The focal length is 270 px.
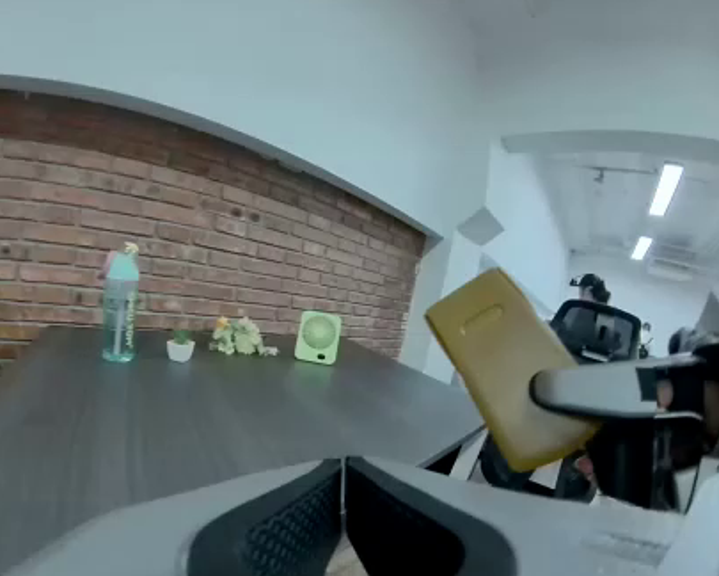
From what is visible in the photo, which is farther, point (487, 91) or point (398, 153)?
point (487, 91)

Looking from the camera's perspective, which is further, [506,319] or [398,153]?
[398,153]

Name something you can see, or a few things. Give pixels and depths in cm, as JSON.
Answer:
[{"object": "calculator", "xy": [508, 367], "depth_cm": 18.1}]

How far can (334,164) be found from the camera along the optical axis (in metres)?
1.005

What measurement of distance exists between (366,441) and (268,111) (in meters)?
0.994

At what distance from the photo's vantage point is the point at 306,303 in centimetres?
117.0

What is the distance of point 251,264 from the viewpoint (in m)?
0.979

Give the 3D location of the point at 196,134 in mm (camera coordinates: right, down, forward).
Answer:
(-538, -536, 775)

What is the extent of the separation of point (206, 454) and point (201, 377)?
0.896 ft

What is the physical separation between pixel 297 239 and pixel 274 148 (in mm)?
369

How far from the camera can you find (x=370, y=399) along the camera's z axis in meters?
0.641

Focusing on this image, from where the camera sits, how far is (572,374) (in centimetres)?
14.6

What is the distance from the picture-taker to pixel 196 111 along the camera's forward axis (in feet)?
2.145

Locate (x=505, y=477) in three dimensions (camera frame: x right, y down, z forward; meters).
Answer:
(0.586, 0.722, 0.823)

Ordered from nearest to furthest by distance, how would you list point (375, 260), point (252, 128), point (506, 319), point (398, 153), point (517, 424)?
point (517, 424)
point (506, 319)
point (252, 128)
point (398, 153)
point (375, 260)

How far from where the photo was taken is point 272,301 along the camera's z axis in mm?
1057

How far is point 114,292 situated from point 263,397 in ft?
1.350

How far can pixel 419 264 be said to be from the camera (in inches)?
66.48
